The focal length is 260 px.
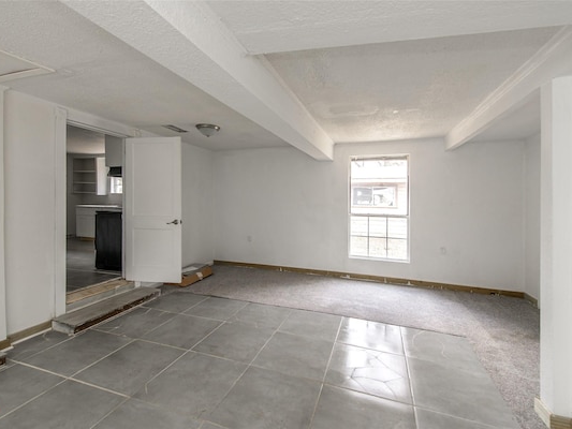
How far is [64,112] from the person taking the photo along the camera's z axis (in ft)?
9.16

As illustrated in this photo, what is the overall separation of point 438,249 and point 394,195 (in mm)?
1109

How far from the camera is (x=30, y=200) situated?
254 centimetres

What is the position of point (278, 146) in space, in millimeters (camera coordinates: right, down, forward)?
(-159, -1329, 5025)

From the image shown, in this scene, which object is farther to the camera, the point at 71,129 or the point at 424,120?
the point at 71,129

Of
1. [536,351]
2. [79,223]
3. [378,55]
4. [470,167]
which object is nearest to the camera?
[378,55]

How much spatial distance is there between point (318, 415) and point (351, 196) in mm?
3646

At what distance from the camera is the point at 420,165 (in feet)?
14.1

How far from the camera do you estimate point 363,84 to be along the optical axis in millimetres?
2290

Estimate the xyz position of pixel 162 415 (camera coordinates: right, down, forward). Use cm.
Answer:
(-79, 128, 162)

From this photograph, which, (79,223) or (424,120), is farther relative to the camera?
(79,223)

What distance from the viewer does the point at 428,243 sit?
14.1 ft

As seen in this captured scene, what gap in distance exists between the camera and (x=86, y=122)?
3.05 metres

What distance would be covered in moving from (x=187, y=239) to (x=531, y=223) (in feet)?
17.8

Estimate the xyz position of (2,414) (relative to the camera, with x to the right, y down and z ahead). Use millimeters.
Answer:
(-1804, 1272, 1591)

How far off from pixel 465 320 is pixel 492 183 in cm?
214

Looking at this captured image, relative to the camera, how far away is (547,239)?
1648mm

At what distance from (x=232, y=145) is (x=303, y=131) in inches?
93.5

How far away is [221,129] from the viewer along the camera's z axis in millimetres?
3786

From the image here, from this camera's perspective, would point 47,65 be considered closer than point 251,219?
Yes

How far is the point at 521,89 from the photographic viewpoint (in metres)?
2.11

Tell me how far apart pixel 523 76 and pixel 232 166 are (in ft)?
14.8

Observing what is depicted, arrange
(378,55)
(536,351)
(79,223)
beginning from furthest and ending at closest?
1. (79,223)
2. (536,351)
3. (378,55)
